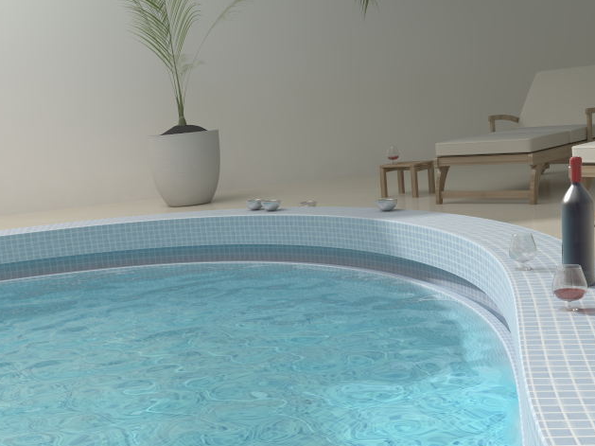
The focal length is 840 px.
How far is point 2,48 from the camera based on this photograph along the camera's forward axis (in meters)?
7.97

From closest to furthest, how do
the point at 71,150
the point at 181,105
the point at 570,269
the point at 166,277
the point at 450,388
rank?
the point at 570,269 → the point at 450,388 → the point at 166,277 → the point at 181,105 → the point at 71,150

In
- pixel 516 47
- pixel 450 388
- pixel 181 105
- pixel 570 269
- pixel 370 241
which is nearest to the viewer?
pixel 570 269

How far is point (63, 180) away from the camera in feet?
27.0

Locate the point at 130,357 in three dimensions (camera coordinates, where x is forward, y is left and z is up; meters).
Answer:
(3.70, 0.75, -0.60)

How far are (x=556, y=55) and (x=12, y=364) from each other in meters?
7.22

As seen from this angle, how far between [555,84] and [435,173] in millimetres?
1675

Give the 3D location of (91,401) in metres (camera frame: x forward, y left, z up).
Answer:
(3.15, 0.79, -0.68)

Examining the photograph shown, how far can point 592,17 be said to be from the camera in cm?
925

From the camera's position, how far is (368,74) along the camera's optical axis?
8.78m

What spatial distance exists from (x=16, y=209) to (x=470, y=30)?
5006 mm

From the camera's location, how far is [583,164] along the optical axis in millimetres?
4538

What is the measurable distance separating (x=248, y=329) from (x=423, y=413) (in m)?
1.42

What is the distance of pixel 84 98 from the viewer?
8186mm

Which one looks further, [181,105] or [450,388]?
[181,105]

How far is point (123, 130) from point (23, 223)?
1.53 metres

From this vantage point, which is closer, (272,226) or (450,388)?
(450,388)

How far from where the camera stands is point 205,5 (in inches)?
328

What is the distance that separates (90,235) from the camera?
19.6ft

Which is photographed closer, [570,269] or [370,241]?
[570,269]

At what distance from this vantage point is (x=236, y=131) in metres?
8.55

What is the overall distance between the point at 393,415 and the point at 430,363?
1.85 feet

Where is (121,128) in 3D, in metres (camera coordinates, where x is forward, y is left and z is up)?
(8.30, 1.75, 0.94)
